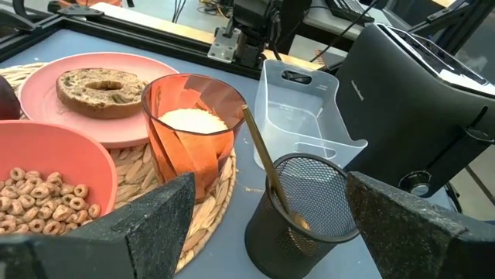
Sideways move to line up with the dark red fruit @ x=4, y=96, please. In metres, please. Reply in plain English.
To be in line with the dark red fruit @ x=4, y=96, the fingertips should slide 0.241m to the left.
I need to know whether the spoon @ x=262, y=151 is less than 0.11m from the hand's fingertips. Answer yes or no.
Yes
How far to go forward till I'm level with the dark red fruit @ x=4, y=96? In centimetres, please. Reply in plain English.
Projected onto the approach axis, the distance from the fingertips to the dark red fruit @ x=4, y=96 comes to 13.6cm.
